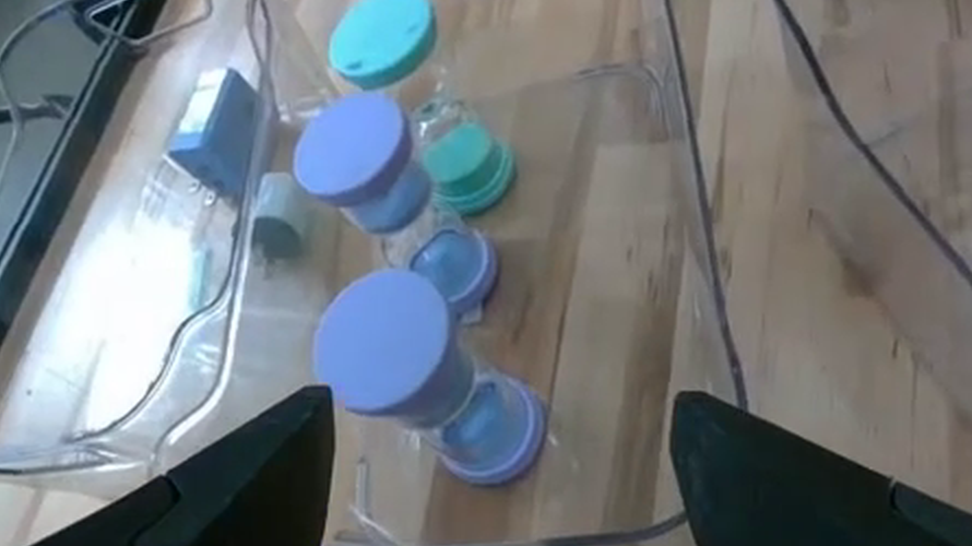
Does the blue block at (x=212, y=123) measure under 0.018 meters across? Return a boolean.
False
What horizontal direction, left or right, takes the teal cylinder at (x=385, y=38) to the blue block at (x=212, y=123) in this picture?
Left
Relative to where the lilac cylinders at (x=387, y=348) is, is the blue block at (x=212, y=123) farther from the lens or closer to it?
Farther
